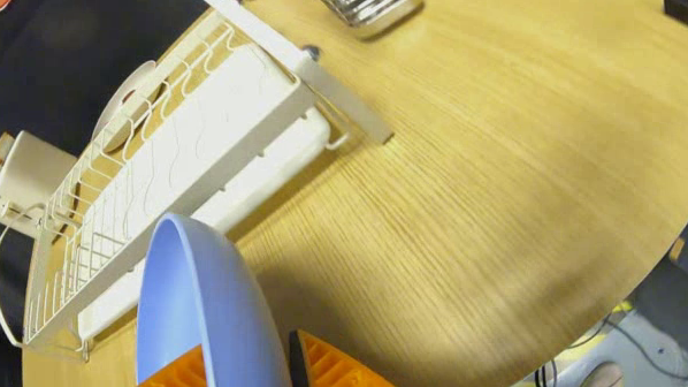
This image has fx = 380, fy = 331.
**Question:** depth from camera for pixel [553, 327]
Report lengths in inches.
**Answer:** Roughly 5.0 inches

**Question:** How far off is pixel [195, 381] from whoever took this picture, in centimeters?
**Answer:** Roughly 9.6 centimeters

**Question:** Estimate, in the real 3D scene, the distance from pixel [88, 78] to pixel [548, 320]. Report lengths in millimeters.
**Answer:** Roughly 911 millimeters

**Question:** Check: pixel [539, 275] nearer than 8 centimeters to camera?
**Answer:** Nope

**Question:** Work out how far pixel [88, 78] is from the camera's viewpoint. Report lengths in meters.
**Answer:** Roughly 0.663 meters

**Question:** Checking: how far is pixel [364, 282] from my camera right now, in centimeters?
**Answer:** Roughly 19.3 centimeters

